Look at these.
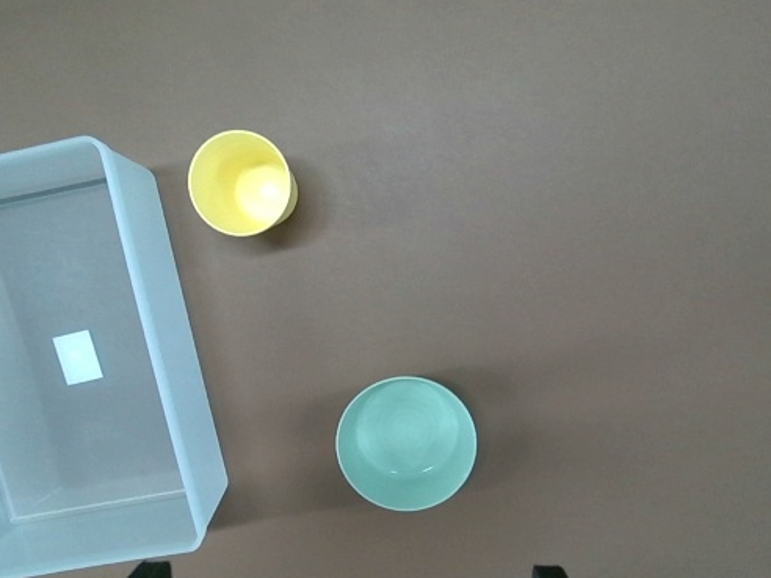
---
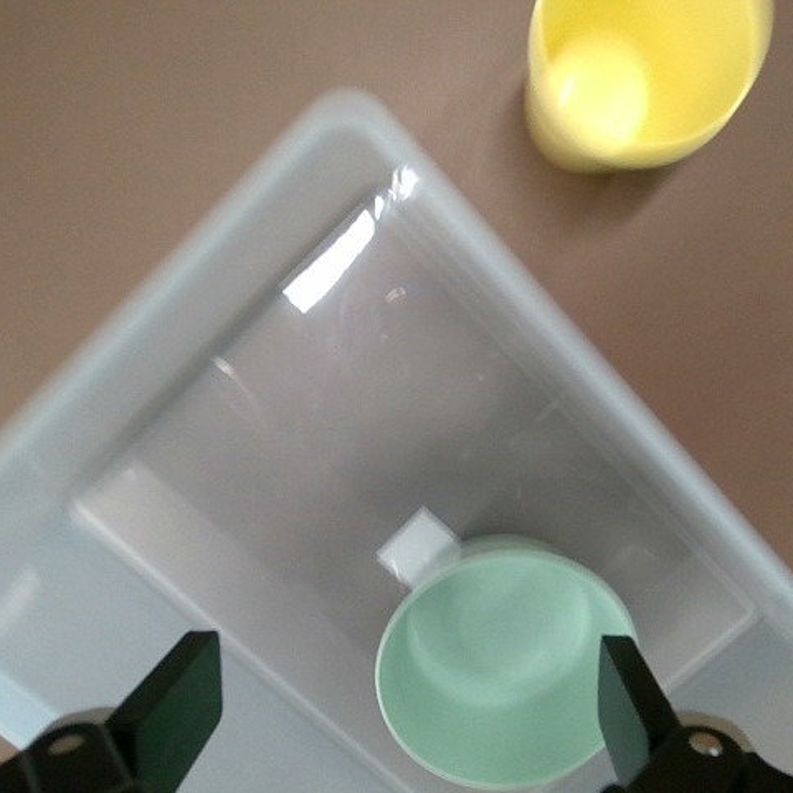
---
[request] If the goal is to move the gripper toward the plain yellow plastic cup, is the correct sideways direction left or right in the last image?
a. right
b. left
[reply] a. right
